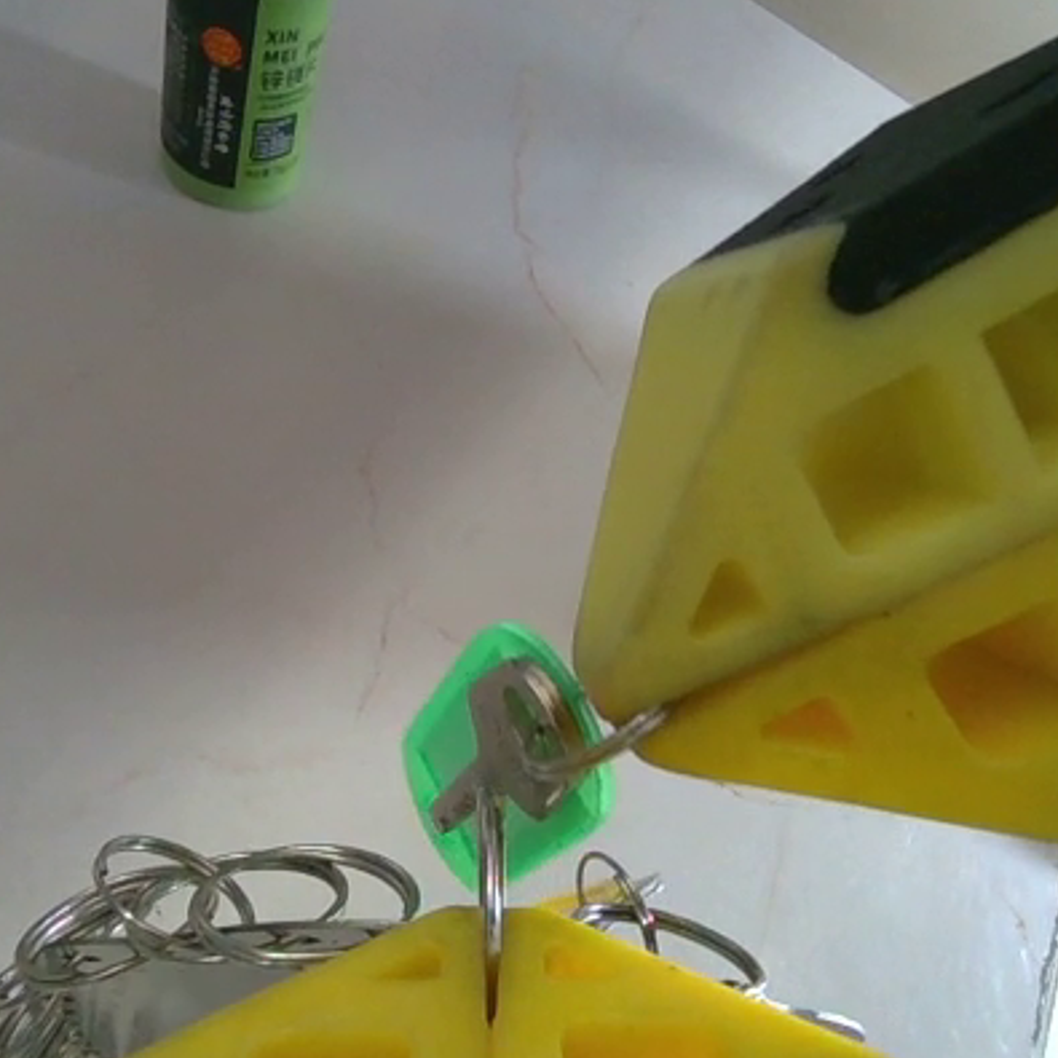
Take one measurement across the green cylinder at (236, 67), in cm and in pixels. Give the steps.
Actual size ~ 4.8 cm
Endpoints: (164, 64), (314, 72)
Apparent size = sqrt((314 - 164)**2 + (72 - 64)**2) = 150 px
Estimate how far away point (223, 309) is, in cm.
35.2
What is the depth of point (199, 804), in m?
0.27
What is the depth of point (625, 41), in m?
0.51
